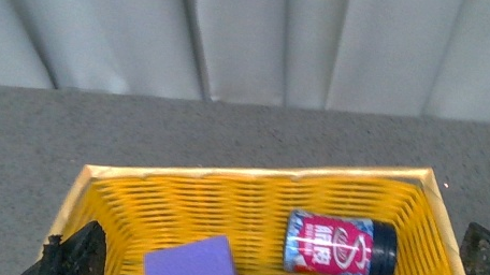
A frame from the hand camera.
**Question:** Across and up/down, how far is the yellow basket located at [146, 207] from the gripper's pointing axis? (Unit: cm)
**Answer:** left by 8.6 / down by 14.7

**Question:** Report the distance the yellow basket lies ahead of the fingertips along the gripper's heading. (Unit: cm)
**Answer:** 21.2

